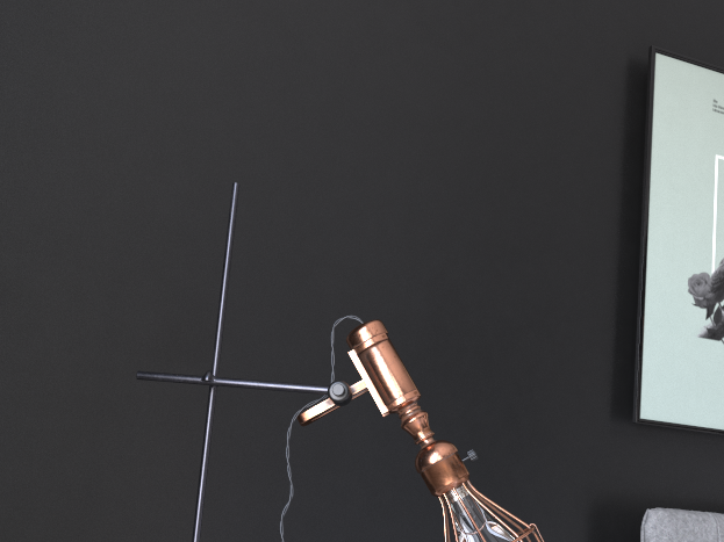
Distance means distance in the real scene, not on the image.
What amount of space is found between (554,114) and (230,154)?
945mm

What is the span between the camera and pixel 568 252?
2.80 metres

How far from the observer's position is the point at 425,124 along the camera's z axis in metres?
2.68

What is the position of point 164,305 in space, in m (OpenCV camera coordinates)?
(-0.44, 0.08, 2.32)

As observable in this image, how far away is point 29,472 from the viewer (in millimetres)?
2143

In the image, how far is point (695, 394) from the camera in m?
2.83

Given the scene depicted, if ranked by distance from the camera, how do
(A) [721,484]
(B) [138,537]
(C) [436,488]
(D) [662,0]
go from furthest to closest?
(D) [662,0], (A) [721,484], (B) [138,537], (C) [436,488]

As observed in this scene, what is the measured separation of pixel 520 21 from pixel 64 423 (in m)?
1.61

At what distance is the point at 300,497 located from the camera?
2374 mm

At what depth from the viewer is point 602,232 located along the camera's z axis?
2856 mm

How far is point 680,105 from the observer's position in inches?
117

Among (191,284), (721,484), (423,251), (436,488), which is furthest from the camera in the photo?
(721,484)

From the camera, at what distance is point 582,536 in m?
2.67

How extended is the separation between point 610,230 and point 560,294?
0.26m

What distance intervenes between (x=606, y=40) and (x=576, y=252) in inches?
25.1

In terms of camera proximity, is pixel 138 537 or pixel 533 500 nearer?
pixel 138 537

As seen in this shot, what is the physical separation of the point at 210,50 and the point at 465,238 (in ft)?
2.58

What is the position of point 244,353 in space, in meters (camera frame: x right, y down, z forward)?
(-0.27, 0.19, 2.38)

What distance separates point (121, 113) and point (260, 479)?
35.1 inches

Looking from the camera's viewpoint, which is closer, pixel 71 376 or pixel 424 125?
pixel 71 376

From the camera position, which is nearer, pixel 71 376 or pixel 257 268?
pixel 71 376

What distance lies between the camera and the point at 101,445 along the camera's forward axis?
2.21 m

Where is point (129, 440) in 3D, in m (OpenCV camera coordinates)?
(-0.51, 0.37, 2.24)
